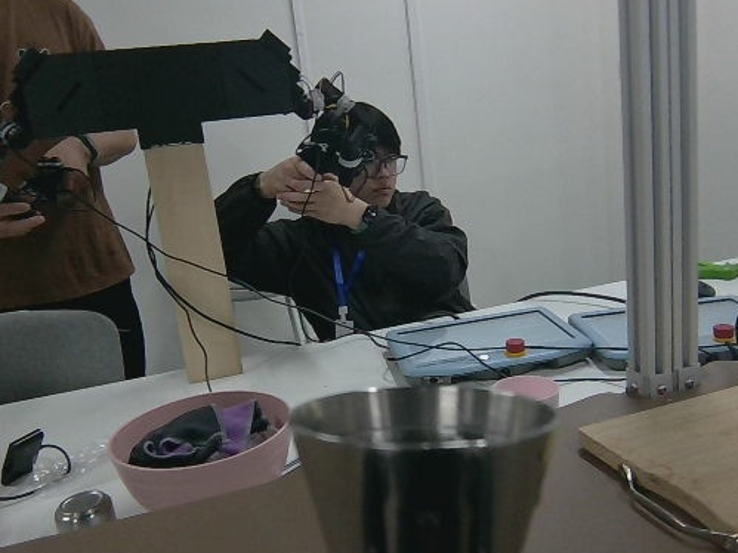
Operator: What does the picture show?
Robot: Two people with handheld devices and cables are at a white table, with a metal cup, a pink bowl of cloth and a wooden board in the foreground.
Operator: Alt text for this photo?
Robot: A seated person in a dark jacket holds up a device behind a table with a metal cup, a pink bowl and a wooden board.
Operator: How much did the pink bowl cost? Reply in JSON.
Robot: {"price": null, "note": "can't tell from the photo"}
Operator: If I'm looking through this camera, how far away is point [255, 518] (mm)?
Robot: About 540 mm from the camera.
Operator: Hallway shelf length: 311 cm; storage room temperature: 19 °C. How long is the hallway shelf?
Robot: The hallway shelf is 311 cm long.
